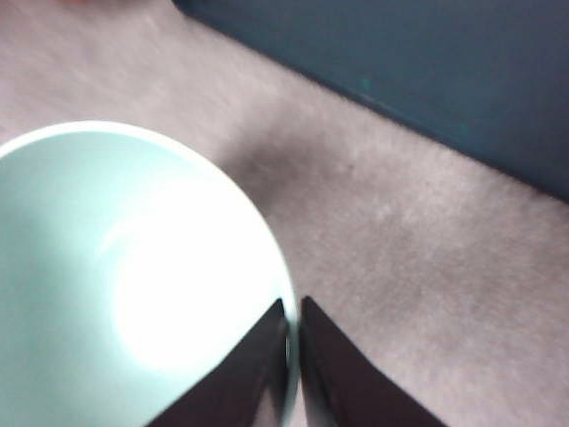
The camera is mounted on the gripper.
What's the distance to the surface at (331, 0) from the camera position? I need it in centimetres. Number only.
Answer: 21.9
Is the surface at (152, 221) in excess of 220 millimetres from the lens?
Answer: Nope
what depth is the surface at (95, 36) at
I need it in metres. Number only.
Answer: 0.247
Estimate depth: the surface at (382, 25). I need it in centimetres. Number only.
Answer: 21.1
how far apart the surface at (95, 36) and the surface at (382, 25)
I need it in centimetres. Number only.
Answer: 15.4
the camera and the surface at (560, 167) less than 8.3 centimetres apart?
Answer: Nope
